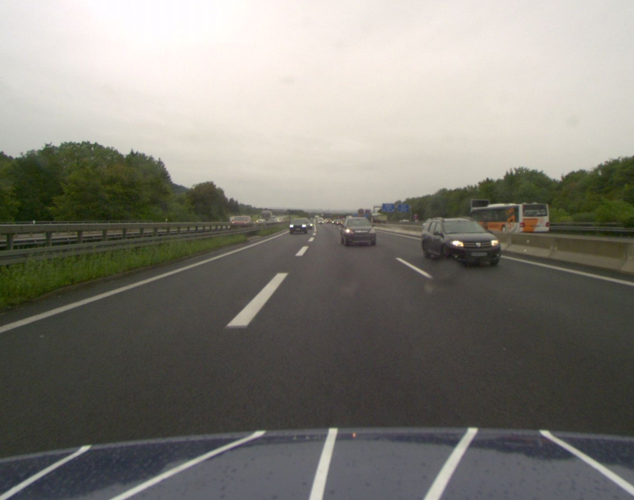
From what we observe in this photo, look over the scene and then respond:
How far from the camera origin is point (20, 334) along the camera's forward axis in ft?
22.4

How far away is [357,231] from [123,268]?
45.1ft

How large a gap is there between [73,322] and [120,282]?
5169 millimetres

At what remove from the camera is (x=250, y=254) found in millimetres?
19791

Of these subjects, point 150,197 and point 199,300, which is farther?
point 150,197

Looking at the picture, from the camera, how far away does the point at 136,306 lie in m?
8.68

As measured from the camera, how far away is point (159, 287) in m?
11.1

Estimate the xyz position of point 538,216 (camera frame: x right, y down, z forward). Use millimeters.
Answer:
(17593, -2646, 31822)

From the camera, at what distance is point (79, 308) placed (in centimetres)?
859

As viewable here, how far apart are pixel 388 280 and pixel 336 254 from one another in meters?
7.87

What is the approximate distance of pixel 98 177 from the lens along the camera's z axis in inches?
2150

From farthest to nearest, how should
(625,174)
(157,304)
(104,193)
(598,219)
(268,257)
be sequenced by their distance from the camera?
(625,174), (104,193), (598,219), (268,257), (157,304)

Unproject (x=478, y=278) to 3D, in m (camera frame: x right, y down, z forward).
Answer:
(4.30, 0.72, 10.84)

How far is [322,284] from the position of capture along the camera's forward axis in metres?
10.4

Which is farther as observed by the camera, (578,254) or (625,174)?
(625,174)

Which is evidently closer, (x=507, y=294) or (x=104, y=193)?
(x=507, y=294)

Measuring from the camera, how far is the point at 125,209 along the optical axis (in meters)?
56.9

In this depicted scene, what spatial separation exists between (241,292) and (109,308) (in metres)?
2.72

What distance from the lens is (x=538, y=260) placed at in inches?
562

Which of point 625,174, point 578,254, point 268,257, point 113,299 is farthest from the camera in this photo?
point 625,174

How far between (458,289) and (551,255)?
6.51 meters

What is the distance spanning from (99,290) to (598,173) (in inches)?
3424

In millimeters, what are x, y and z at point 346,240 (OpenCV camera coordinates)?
(1785, -594, 24409)
